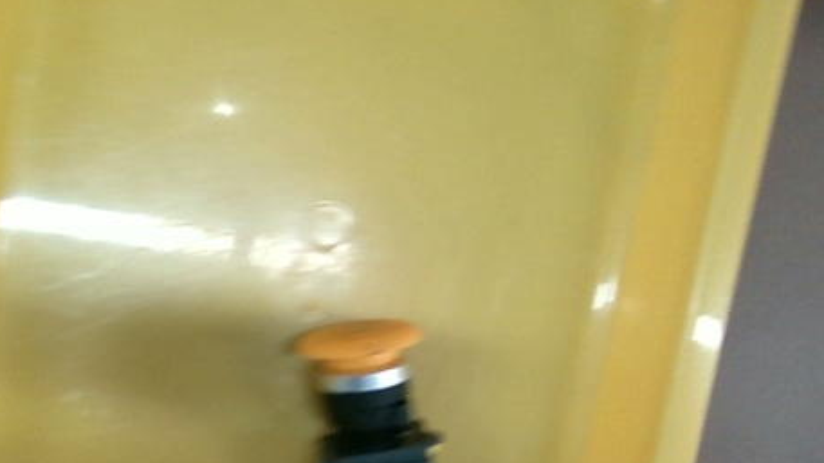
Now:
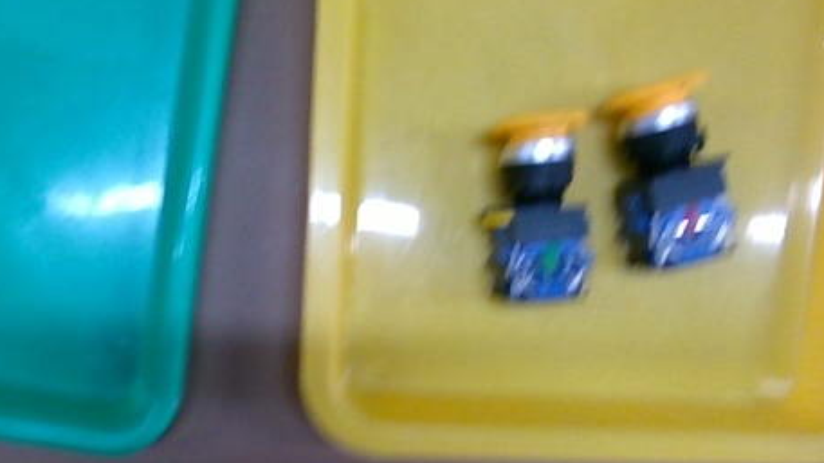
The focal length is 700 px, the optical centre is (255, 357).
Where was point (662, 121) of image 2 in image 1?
[364, 385]
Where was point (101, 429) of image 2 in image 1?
out of view
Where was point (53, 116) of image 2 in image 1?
out of view
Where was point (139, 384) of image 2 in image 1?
out of view
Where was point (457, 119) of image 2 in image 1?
[121, 337]
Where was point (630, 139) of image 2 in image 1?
[331, 395]
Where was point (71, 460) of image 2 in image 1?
out of view
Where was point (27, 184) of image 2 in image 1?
out of view
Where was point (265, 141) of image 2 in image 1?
out of view
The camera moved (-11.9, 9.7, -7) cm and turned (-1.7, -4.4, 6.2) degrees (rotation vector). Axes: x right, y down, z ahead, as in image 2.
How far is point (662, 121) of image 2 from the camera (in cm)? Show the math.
Same point in image 1: (364, 385)
Lens distortion: small
Corrected for the turn = (364, 385) rotated by (1.7, 4.4, -6.2) degrees = (421, 349)
Parallax in x = 421 − 662 = -241 px
Pixels from centre = 421 − 255 = 166 px
Depth = (focal length × move right − pixels from centre × move ahead) ÷ parallax = (700 × (-11.9) − 166 × (-7)) ÷ (-241) = (-8330 − (-1162)) ÷ (-241) = -7168 ÷ (-241) = 29.7 cm
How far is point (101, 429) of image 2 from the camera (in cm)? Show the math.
Same point in image 1: out of view, so can't triangulate
Depth by eye ≈ 30.4 cm
